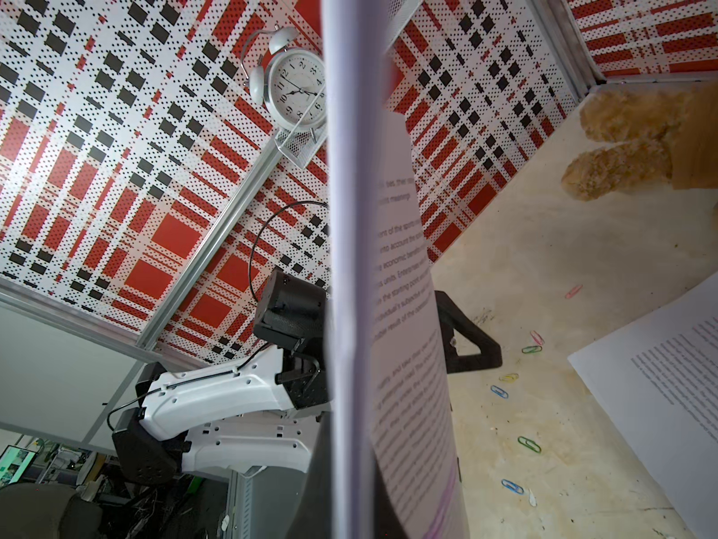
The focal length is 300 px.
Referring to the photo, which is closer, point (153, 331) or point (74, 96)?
point (74, 96)

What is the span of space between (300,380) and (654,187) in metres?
0.555

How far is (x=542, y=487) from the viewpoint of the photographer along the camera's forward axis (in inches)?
15.28

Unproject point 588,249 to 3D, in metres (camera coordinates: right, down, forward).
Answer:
(0.350, -0.029, 0.487)

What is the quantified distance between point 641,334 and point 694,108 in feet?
0.847

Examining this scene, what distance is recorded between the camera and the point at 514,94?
655mm

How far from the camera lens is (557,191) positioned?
57.8 centimetres

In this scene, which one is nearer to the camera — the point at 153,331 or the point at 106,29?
the point at 106,29

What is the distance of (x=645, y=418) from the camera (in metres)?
0.354

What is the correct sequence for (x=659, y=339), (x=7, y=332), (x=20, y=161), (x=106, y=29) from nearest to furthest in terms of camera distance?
(x=659, y=339), (x=106, y=29), (x=20, y=161), (x=7, y=332)

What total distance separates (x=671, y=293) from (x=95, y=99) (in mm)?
858

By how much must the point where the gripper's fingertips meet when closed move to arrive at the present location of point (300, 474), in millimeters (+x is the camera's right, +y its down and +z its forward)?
(-131, 393, 600)

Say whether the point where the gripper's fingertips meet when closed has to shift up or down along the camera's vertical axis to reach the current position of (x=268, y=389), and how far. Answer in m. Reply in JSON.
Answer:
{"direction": "down", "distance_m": 0.081}

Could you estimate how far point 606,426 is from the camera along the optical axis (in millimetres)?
374

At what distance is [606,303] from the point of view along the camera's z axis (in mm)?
434

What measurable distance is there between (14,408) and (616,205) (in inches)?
52.14

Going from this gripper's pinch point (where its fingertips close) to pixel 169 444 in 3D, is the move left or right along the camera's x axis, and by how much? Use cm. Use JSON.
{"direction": "left", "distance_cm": 24.0}

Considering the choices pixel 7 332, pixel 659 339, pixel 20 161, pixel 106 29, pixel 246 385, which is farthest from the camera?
pixel 7 332

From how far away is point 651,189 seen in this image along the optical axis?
464mm

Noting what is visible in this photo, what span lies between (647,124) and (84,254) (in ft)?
3.080

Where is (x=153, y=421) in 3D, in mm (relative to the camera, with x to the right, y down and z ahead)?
(-247, 168, 347)

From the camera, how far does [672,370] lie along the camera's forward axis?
358 mm

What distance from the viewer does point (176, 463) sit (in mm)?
384

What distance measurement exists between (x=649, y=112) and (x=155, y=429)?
2.408 feet

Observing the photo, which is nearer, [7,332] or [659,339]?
[659,339]

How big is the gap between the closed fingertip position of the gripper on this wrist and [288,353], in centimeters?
28.8

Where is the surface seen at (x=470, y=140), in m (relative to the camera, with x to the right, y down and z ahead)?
(0.240, -0.263, 0.673)
